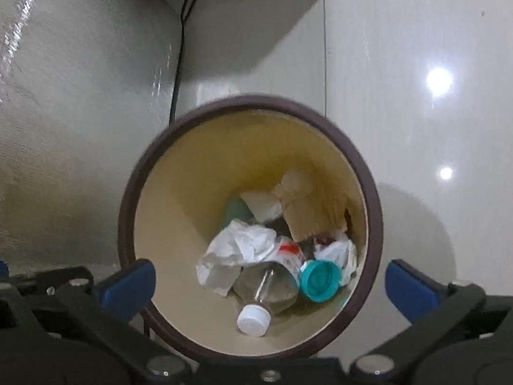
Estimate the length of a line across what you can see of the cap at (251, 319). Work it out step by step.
Physical span: about 3.2 cm
Opposite edges: (238, 314), (268, 326)
Apparent span = sqrt((268 - 238)^2 + (326 - 314)^2) = 32 px
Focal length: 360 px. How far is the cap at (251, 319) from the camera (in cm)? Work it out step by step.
Distance = focal length * physical span / apparent span = 360 * 3.2 / 32 = 36.0 cm
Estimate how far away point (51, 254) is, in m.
0.37
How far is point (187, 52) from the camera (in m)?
0.68
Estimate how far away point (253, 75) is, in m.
0.63
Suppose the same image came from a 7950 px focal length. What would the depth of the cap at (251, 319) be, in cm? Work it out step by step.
Distance = focal length * physical span / apparent span = 7950 * 3.2 / 32 = 795.0 cm
